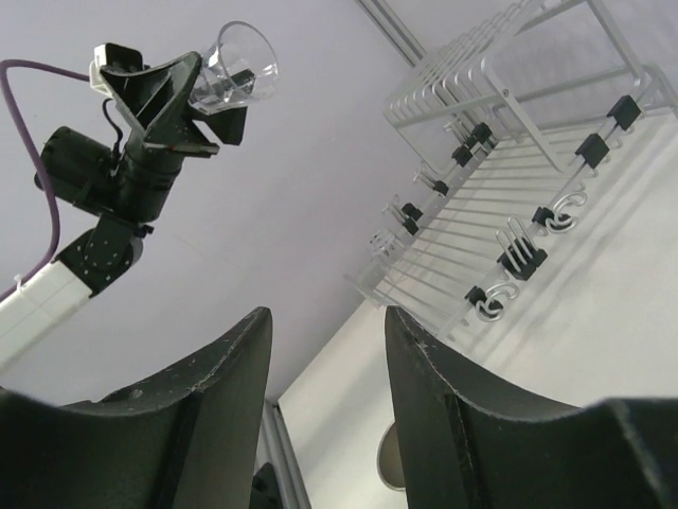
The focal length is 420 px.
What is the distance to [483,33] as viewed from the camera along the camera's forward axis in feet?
1.699

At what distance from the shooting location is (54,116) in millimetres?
684

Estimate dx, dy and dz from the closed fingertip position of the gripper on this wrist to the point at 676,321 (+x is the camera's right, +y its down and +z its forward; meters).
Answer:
(0.292, 0.034, 0.201)

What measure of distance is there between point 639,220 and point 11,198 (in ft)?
2.988

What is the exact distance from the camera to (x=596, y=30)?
528mm

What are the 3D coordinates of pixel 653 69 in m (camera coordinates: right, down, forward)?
(0.367, -0.220, 0.480)

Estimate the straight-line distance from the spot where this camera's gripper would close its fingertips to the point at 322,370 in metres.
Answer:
0.637

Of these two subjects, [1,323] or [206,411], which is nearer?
[206,411]

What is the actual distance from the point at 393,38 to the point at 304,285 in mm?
517

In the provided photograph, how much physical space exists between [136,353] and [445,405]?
2.695 feet

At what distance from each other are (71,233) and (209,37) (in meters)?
0.419

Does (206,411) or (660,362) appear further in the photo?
(660,362)

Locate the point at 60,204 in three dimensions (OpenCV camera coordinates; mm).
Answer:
(-474, -91, 700)

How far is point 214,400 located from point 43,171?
1.489 ft

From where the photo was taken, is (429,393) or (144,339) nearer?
(429,393)

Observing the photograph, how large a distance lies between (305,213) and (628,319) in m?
0.571

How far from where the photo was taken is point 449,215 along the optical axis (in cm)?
79.6

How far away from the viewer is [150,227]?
0.480 metres

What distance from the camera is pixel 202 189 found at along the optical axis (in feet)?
2.504

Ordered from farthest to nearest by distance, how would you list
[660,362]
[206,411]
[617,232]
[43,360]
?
[43,360], [617,232], [660,362], [206,411]

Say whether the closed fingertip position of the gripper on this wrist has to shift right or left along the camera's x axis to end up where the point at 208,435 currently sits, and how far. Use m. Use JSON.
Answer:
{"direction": "left", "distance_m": 0.020}

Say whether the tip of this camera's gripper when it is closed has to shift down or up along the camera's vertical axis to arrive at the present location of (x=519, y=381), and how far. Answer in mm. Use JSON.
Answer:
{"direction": "down", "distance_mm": 107}

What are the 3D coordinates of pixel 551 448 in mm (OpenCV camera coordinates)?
(23, 20, 44)

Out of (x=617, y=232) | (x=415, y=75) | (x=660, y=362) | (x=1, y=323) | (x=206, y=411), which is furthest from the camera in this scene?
(x=415, y=75)

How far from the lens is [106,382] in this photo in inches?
30.18

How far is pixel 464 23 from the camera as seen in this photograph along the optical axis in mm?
681

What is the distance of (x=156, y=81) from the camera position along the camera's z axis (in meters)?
0.379
